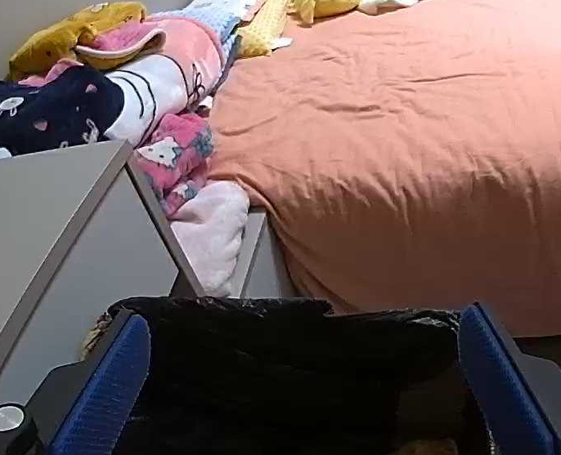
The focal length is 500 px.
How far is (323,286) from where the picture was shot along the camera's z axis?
927 mm

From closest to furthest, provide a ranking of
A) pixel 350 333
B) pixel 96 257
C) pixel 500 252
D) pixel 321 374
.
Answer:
pixel 350 333, pixel 321 374, pixel 96 257, pixel 500 252

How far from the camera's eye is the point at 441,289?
0.862m

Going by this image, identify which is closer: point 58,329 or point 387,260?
point 58,329

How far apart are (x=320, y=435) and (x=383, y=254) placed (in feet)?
1.455

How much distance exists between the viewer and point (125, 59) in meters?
0.882

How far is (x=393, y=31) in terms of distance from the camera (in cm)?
121.4

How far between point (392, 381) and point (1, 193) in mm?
424

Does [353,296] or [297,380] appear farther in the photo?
[353,296]

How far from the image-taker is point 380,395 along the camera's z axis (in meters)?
0.411

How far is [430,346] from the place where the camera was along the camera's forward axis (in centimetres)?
34.1

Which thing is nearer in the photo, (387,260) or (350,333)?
(350,333)

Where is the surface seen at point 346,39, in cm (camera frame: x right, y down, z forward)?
(17.0, -48.9, 123.8)

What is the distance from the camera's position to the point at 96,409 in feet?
0.291

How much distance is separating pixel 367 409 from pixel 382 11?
1.221m

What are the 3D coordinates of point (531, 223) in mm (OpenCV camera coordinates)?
(414, -1, 758)

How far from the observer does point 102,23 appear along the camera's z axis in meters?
0.911

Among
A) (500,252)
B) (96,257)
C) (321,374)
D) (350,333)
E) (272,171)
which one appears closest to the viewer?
(350,333)

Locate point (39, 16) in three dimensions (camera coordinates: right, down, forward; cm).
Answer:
(-53.7, -45.0, 94.2)

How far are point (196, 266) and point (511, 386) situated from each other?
0.652 metres

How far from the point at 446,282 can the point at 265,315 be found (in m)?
0.562

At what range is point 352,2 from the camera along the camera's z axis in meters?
1.355

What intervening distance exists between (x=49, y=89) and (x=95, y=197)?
347 millimetres
